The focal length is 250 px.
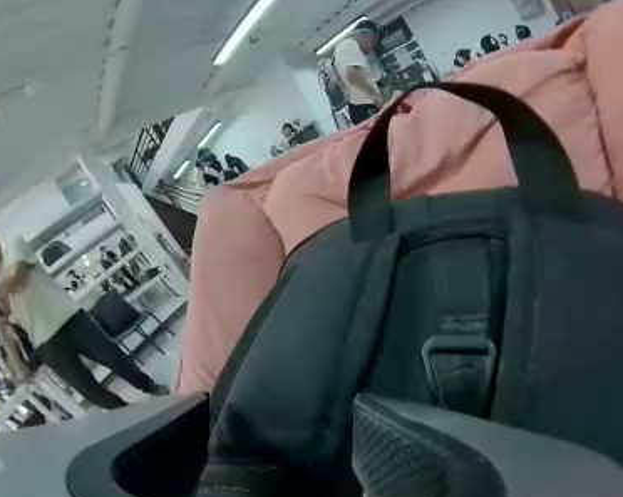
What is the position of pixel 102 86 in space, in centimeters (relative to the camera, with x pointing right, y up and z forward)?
(-236.0, 200.1, 214.4)

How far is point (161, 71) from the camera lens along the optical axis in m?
2.67

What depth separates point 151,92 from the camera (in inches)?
116.65

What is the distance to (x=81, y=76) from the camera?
5.793ft

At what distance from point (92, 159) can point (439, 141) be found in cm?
410.5

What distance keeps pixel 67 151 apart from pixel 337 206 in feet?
13.64

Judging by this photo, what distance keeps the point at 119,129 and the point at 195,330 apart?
4270 mm

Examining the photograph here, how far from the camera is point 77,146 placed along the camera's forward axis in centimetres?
252.8

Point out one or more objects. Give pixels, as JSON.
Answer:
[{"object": "shoulder strap", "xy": [260, 422]}]

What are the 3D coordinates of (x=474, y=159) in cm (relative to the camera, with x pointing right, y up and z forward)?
(12.8, 7.1, 18.2)

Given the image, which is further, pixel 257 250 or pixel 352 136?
pixel 257 250

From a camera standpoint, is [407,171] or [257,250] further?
[257,250]

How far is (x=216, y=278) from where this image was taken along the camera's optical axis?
1.027 feet

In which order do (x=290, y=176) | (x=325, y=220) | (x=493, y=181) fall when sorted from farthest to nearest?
(x=290, y=176) → (x=325, y=220) → (x=493, y=181)

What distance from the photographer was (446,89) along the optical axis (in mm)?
196

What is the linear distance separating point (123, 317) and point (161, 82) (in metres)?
3.21

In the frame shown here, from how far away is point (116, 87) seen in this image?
213.0cm

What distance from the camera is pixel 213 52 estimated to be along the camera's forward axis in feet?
10.04
